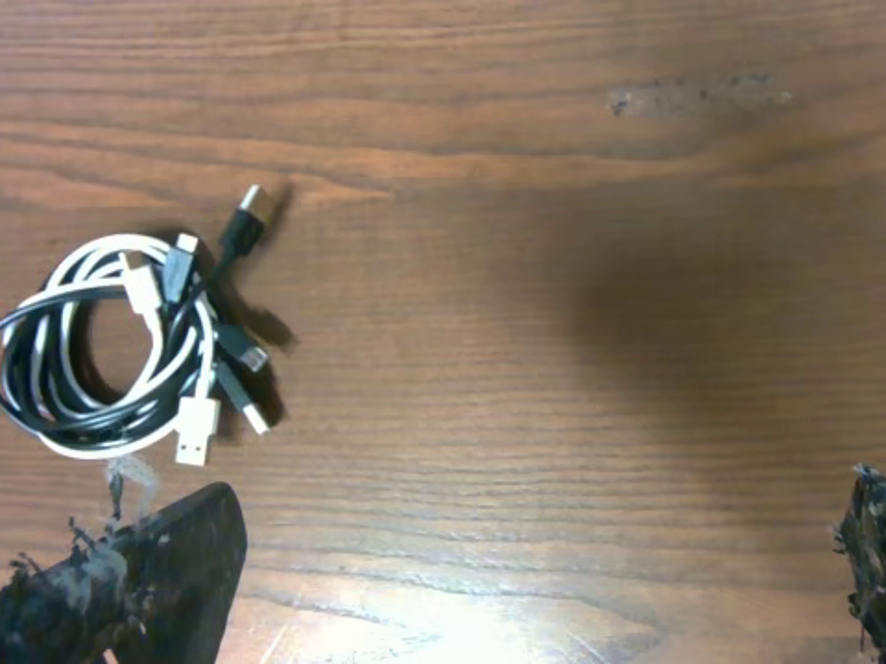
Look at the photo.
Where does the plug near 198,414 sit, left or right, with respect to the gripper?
With the gripper as reference, the plug near 198,414 sits to the left.
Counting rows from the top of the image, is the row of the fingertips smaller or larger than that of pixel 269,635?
The row number is smaller for the fingertips.
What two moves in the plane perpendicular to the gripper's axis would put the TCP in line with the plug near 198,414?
The in-plane displacement from the gripper axis to the plug near 198,414 amounts to 13.1 cm to the left and 5.5 cm down.
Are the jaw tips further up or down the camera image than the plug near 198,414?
In the camera image, the jaw tips appear further down.
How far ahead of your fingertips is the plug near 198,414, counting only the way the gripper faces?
Along the gripper's pointing direction, the plug near 198,414 lies ahead of the fingertips by 12.5 cm.
